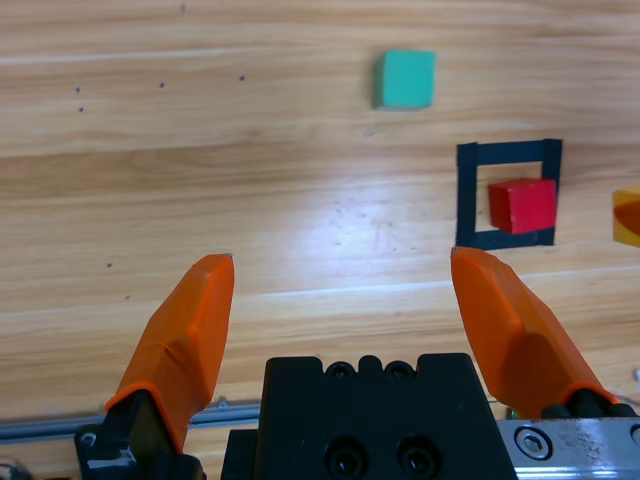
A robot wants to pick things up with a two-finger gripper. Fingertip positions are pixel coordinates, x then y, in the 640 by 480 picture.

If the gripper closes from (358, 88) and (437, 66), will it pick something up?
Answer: Yes

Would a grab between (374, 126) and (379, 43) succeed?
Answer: Yes

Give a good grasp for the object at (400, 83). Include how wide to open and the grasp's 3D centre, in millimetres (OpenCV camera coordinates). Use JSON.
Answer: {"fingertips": [[395, 136], [414, 34]], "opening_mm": 84, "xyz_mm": [73, -133, 334]}

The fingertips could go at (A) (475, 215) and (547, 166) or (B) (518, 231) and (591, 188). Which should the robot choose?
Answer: A

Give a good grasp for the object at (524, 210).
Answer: [[508, 170], [516, 235]]

